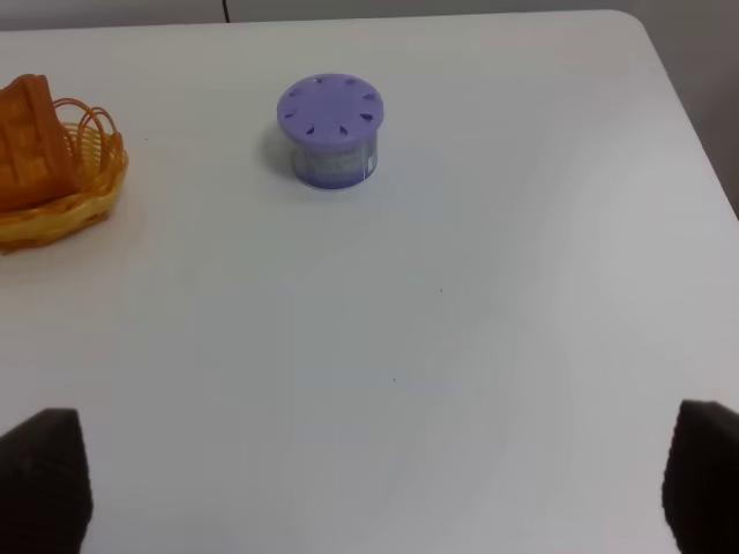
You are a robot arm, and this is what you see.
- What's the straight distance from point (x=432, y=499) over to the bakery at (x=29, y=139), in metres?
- 0.35m
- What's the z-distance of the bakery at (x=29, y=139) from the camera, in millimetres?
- 469mm
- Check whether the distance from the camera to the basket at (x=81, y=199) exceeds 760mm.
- no
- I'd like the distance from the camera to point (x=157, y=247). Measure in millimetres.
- 494mm
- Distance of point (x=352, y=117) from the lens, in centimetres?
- 50cm
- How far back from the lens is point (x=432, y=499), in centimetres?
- 38cm
